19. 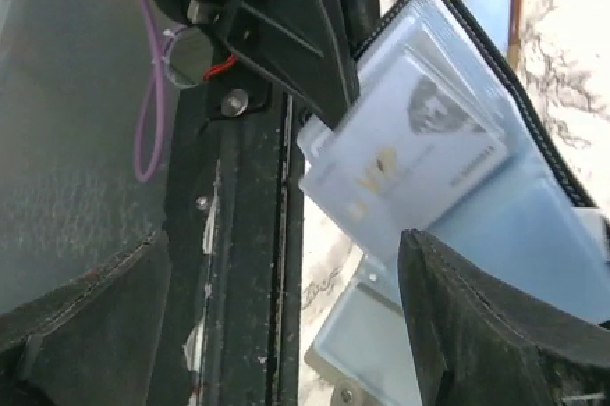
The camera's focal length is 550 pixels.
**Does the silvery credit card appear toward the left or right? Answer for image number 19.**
right

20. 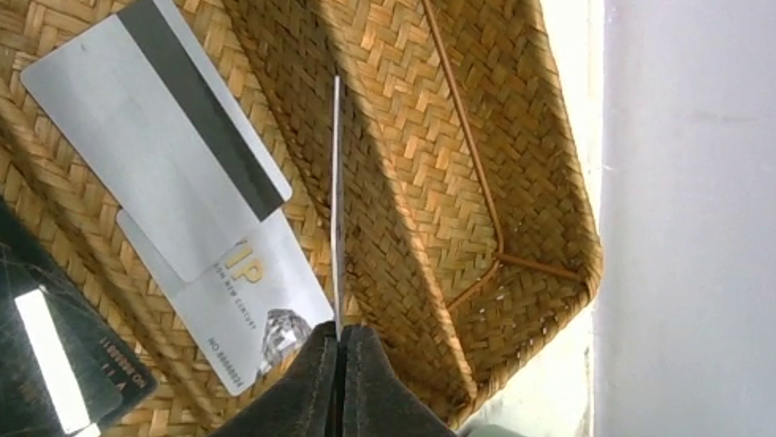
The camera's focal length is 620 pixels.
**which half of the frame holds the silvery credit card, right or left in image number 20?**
left

